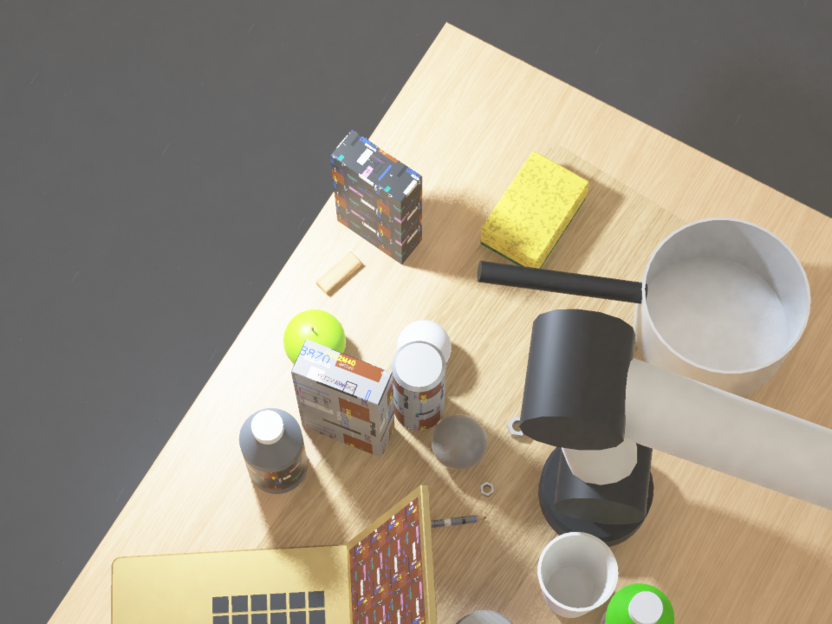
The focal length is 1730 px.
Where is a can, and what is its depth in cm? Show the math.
Position in the image: (419, 385)
Edge pixels: (393, 385), (445, 385)
Apparent size = 445 - 393 = 52 px
True size: about 5.0 cm
Distance from the camera = focal length * true size / apparent size = 1730 * 5.0 / 52 = 166.3 cm
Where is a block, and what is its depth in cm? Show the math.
Position in the image: (338, 273)
Edge pixels: (321, 288), (356, 257)
Apparent size = sqrt((356 - 321)^2 + (288 - 257)^2) = 47 px
True size: about 5.1 cm
Distance from the camera = focal length * true size / apparent size = 1730 * 5.1 / 47 = 187.7 cm
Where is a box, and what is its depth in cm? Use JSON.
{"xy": [377, 197], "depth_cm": 173.9}
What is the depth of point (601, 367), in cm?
141.4
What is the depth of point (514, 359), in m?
1.820
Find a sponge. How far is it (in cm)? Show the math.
Position in the image: (534, 211)
Edge pixels: (505, 256), (563, 167)
Apparent size = sqrt((563 - 505)^2 + (256 - 167)^2) = 106 px
True size: about 11.5 cm
Distance from the camera = focal length * true size / apparent size = 1730 * 11.5 / 106 = 187.7 cm
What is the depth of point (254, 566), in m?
1.728
